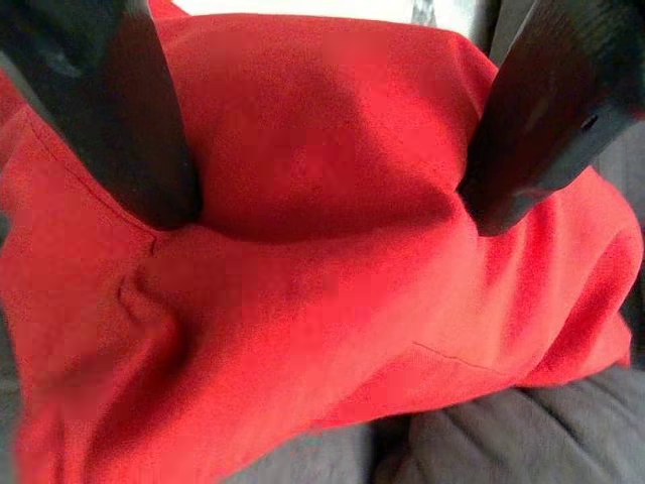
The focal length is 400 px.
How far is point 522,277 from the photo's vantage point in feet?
0.360

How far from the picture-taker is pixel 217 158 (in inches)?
3.44

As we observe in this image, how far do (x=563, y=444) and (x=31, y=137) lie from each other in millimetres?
205

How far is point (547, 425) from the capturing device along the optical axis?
159 millimetres

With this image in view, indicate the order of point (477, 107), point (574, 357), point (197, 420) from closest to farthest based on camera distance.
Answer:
point (197, 420) < point (477, 107) < point (574, 357)

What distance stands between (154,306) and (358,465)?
13.6cm

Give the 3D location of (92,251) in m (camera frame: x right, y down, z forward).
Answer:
(-0.055, 0.003, 0.094)

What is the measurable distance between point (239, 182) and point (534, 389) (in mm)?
158

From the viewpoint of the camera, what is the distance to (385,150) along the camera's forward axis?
75 millimetres

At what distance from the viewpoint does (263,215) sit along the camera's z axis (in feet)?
0.263

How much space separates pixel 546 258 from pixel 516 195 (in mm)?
41

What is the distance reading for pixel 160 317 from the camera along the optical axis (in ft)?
0.230

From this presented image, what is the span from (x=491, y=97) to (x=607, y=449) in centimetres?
15.4

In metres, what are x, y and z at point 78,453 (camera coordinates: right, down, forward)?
(-0.039, 0.034, 0.063)

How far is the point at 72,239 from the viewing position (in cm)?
9.6

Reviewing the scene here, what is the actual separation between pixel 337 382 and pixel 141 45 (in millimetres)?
63

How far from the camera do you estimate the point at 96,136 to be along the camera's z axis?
6.0 cm

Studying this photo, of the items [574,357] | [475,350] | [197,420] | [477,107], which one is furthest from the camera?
[574,357]

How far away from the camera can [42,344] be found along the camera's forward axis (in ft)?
0.304

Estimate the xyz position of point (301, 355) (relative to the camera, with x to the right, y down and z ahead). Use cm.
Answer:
(-0.4, 1.9, 6.6)

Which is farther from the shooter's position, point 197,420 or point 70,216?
point 70,216

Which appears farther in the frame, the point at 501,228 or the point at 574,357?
the point at 574,357
